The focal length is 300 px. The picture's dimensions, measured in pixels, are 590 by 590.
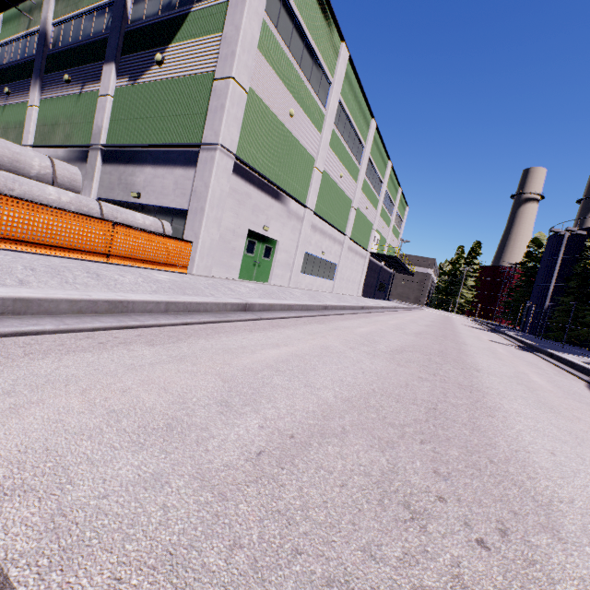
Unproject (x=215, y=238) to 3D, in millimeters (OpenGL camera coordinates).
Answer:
(-3278, 2330, -12125)

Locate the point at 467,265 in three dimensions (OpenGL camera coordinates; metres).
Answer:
(39.29, 6.60, -67.06)

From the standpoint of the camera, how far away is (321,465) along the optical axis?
1721mm

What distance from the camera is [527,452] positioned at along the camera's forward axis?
8.29 ft

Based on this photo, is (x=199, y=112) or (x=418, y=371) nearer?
(x=418, y=371)

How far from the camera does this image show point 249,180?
13.4m

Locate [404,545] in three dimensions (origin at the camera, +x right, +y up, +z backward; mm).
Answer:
(478, -1095, -1291)

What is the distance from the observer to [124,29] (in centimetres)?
1462

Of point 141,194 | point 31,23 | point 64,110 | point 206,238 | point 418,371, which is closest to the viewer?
point 418,371

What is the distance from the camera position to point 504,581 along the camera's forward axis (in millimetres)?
1225

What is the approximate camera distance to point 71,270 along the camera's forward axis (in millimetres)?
6355

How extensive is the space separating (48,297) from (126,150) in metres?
14.3

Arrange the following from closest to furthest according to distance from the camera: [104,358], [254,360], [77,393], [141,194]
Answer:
[77,393]
[104,358]
[254,360]
[141,194]

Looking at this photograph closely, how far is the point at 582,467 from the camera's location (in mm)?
2457

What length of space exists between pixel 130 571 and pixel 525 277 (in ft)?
179

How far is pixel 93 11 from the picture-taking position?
53.1ft

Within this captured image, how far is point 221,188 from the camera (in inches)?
465

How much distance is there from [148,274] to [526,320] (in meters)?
43.5

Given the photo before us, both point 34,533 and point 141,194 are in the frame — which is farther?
point 141,194

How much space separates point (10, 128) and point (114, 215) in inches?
756

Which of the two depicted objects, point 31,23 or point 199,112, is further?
point 31,23

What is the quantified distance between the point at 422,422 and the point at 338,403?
0.77m

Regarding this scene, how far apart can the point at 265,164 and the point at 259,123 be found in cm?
175
